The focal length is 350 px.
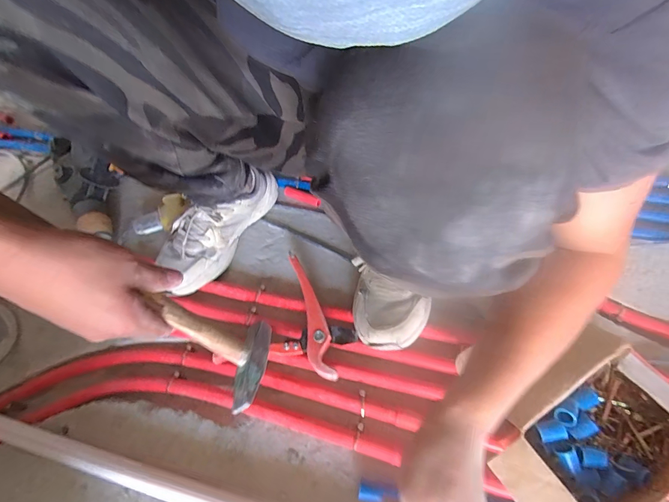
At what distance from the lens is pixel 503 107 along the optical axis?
12.7 cm

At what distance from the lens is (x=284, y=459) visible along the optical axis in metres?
0.453

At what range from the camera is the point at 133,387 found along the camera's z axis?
1.737ft

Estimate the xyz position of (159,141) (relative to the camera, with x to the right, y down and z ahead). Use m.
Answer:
(-0.166, -0.104, 0.336)

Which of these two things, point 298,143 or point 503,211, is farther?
point 298,143

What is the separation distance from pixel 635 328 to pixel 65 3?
737mm

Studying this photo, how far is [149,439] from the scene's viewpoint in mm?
480

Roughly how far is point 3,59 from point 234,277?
1.439 ft

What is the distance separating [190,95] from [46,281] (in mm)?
181

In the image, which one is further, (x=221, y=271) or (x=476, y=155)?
(x=221, y=271)

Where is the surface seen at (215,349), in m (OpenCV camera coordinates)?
(-0.120, 0.100, 0.359)

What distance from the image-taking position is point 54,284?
0.251m

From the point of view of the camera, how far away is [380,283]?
19.97 inches

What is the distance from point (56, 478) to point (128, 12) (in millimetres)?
544

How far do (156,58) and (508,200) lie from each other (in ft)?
0.885

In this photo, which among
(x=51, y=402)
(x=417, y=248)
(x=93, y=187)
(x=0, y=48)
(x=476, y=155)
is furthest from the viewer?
(x=93, y=187)

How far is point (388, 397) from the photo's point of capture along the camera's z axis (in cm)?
47.1

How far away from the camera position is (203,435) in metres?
0.476

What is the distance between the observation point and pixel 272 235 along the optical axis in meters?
0.677

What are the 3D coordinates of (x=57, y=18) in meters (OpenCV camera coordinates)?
(-0.169, -0.142, 0.216)

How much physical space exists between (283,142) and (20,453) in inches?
21.59

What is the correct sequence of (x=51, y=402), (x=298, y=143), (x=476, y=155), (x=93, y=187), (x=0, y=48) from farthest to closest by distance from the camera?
(x=93, y=187), (x=51, y=402), (x=298, y=143), (x=0, y=48), (x=476, y=155)

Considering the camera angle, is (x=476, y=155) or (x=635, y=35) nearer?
(x=476, y=155)
